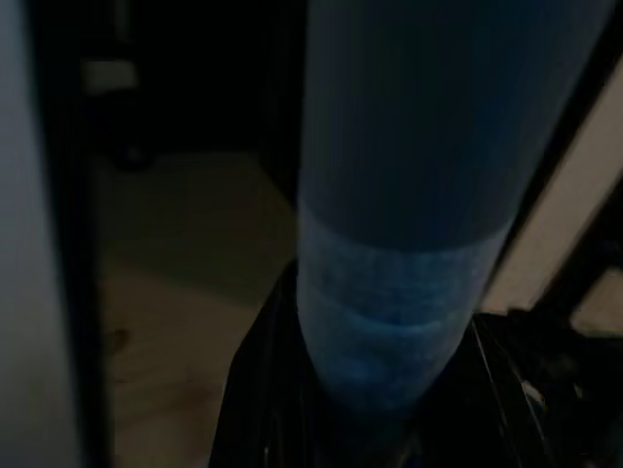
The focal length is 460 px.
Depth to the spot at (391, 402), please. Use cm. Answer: About 6.6 cm from the camera.
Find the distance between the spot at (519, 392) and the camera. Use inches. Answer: Maybe 2.6 in.
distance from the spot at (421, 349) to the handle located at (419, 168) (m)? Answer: I get 0.025 m.
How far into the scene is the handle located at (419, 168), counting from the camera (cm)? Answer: Looks like 4.9 cm.
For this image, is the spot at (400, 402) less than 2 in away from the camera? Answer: No.
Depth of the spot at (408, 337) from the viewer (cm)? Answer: I'd say 5.9 cm.
